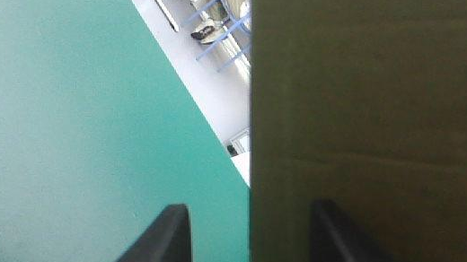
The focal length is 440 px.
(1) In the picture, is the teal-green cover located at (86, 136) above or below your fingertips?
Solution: Above.
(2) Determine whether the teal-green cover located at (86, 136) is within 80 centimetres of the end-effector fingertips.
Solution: Yes.
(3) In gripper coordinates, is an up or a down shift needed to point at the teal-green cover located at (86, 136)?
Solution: Down.
